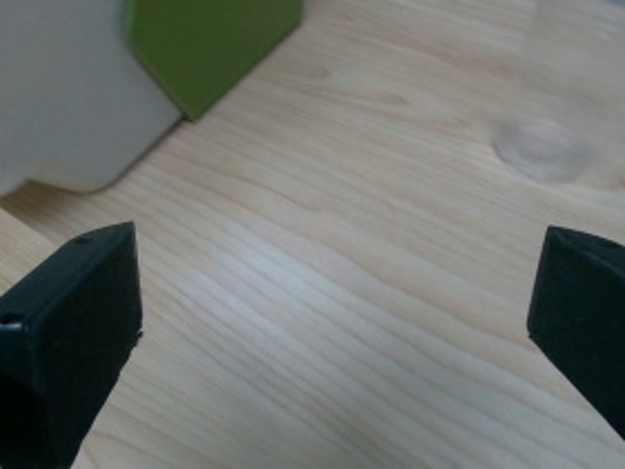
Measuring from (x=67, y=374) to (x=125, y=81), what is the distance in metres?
0.166

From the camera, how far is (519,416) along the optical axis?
0.172 metres

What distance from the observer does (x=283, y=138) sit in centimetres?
25.1

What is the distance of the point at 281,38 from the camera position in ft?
0.987

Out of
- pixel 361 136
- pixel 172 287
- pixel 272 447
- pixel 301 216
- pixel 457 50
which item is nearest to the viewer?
pixel 272 447

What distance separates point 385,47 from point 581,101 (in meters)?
0.138

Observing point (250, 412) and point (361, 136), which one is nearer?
point (250, 412)

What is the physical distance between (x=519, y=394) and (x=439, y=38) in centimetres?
22.8

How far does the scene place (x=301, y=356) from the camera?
18.2 centimetres

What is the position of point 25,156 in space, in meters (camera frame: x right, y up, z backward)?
(-0.107, 0.029, -0.173)

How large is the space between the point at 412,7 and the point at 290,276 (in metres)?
0.233

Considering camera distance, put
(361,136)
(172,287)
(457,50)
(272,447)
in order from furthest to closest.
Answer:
1. (457,50)
2. (361,136)
3. (172,287)
4. (272,447)

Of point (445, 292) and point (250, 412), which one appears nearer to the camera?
point (250, 412)

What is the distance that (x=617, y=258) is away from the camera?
0.079m

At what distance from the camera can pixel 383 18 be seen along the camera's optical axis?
1.067ft

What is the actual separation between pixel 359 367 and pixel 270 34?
0.667ft

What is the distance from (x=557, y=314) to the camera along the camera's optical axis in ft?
0.290

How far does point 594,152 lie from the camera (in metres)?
0.222

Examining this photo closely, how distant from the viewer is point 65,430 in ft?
0.216

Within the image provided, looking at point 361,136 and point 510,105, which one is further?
point 361,136

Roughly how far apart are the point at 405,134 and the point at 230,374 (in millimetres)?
154

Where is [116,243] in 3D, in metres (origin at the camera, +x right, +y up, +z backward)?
(-0.034, -0.002, -0.082)

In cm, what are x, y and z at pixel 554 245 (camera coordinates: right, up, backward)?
(4.3, -0.2, -8.8)
